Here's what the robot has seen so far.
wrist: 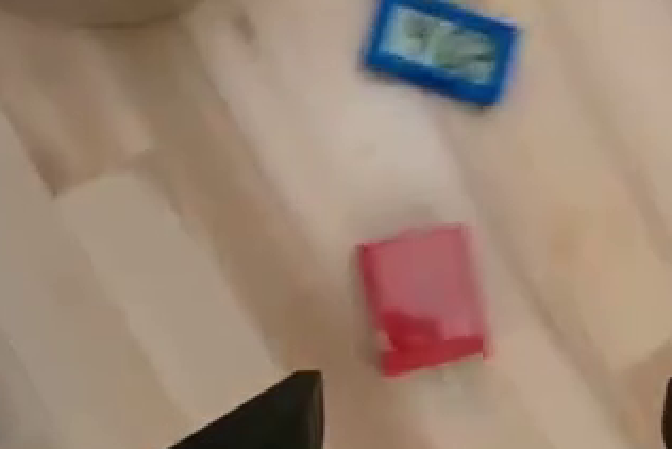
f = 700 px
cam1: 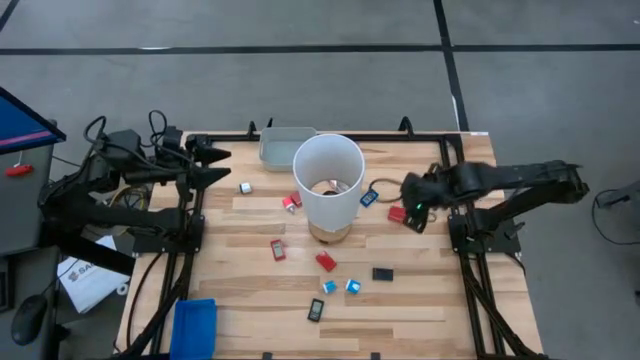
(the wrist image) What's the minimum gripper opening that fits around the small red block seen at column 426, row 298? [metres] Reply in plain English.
The width across the small red block seen at column 426, row 298 works out to 0.04 meters.
